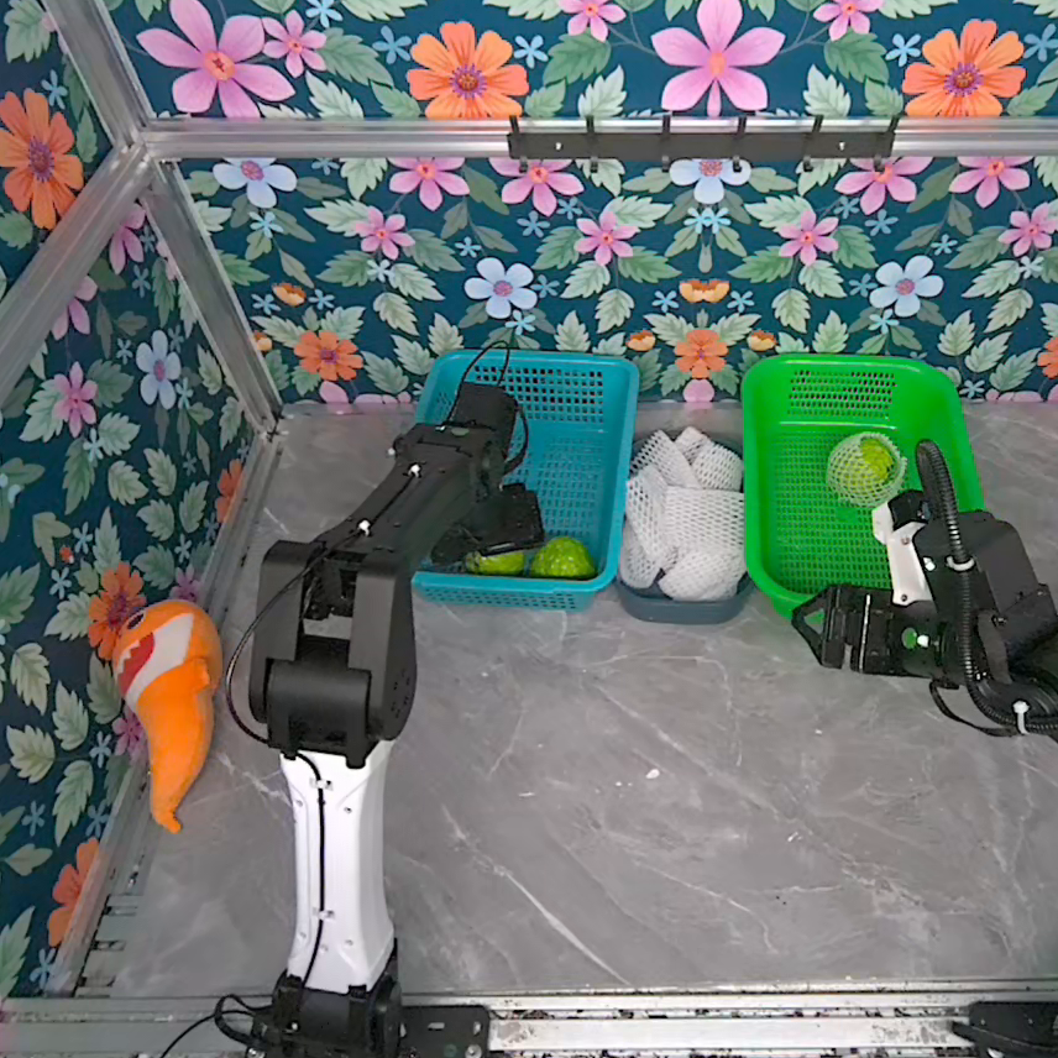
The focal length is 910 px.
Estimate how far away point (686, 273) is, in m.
1.102
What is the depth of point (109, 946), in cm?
83.1
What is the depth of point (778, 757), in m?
0.923
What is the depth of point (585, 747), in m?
0.932
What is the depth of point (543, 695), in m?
0.965
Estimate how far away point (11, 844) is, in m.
0.796
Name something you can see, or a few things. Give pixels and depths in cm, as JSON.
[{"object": "orange clownfish toy", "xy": [171, 694], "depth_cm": 88.4}, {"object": "grey bin of nets", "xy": [640, 606], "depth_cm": 101.1}, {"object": "black hook rail", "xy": [665, 143], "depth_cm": 93.5}]
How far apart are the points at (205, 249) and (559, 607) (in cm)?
59.2
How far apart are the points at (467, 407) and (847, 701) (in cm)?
49.8
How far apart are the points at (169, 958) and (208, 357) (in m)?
0.686
